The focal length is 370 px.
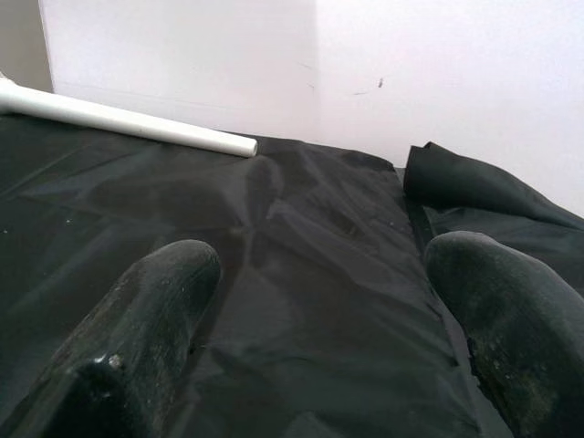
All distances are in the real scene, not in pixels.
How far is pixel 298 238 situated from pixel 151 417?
267mm

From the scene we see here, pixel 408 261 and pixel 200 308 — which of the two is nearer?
pixel 200 308

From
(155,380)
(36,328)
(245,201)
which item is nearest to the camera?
(155,380)

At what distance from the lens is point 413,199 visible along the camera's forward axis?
1.424 feet

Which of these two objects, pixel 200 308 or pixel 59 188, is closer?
pixel 200 308

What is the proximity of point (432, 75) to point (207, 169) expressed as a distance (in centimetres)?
33.8

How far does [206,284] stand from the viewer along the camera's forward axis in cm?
9.2

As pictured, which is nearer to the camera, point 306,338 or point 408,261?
point 306,338

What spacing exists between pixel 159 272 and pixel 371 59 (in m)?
0.523

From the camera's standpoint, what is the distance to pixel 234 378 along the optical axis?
0.181 m

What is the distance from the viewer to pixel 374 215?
422 mm

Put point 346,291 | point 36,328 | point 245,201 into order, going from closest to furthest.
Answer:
point 36,328 < point 346,291 < point 245,201

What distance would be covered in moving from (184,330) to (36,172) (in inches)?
14.54

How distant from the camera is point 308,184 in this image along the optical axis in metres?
0.475

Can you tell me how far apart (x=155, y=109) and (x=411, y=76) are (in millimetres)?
392

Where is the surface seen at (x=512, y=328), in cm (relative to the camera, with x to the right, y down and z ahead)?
(4.2, 2.1, 6.9)

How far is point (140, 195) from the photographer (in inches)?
13.80

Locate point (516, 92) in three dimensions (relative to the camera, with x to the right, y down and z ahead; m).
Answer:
(0.309, -0.166, 0.501)

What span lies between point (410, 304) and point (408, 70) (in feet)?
1.231

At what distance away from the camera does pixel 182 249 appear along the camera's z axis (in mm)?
89

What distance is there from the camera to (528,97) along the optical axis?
499 mm

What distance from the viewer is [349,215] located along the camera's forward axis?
41.2 centimetres

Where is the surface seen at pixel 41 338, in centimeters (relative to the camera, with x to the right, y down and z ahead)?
(-12.4, 6.2, 18.4)
